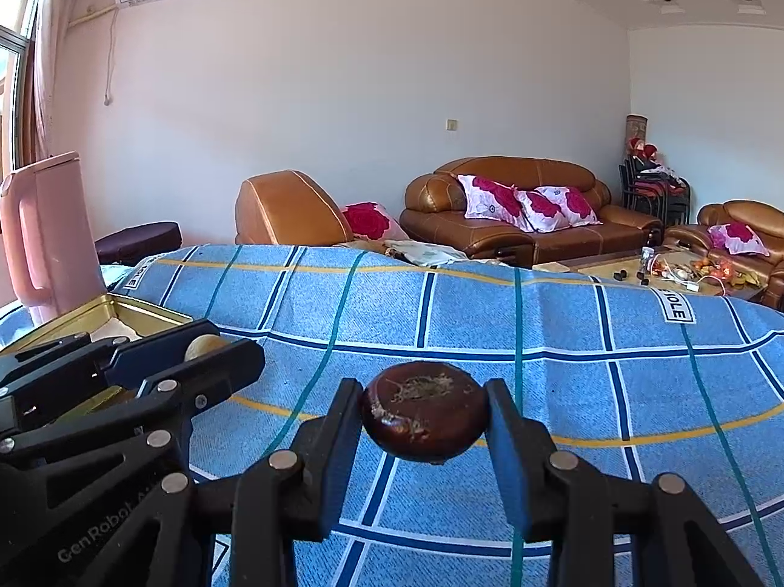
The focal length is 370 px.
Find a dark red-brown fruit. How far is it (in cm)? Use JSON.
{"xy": [420, 410], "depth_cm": 10.0}
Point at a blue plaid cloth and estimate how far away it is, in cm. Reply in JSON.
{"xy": [680, 401], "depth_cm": 21.6}
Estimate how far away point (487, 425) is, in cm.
10.1
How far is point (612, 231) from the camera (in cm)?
254.4
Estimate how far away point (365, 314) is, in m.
0.316
